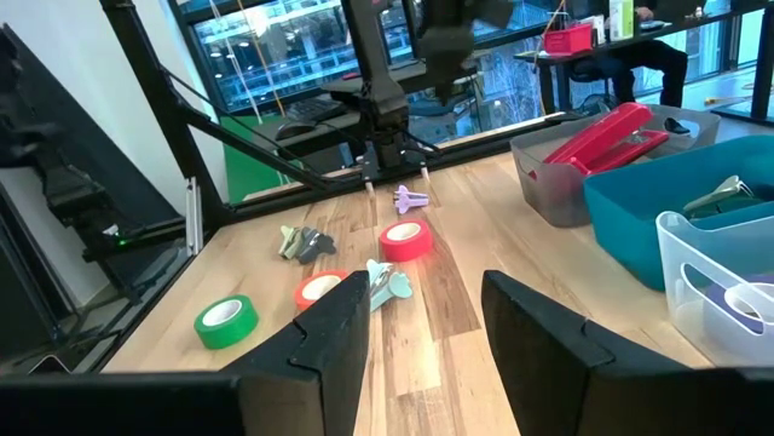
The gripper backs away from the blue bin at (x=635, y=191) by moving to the left.
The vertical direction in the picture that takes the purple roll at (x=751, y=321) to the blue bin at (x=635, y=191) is up.
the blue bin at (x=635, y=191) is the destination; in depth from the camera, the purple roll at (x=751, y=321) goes farther
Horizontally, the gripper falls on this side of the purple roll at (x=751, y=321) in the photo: left
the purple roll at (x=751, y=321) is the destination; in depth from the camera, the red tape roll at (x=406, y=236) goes closer
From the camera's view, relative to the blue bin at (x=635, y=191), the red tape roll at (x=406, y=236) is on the left.
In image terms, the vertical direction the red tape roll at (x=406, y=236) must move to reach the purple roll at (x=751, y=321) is down.
